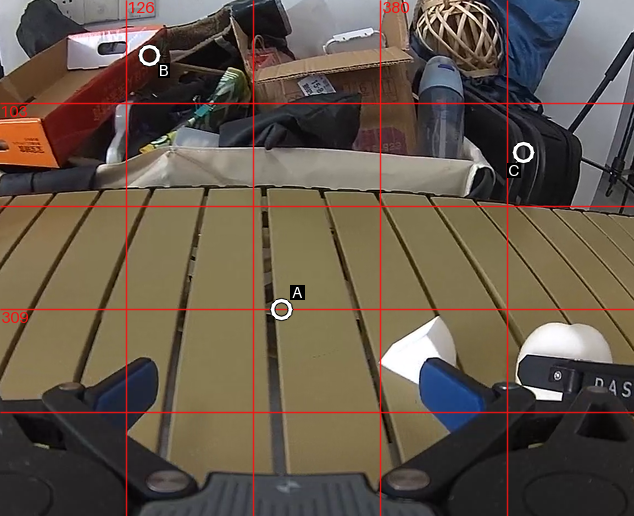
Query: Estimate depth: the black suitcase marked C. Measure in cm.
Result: Around 44.4 centimetres.
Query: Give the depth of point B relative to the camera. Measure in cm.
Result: I'd estimate 55.9 centimetres.
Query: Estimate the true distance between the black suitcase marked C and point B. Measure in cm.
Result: 56.3 centimetres
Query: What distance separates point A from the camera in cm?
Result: It's roughly 28.2 centimetres from the lens.
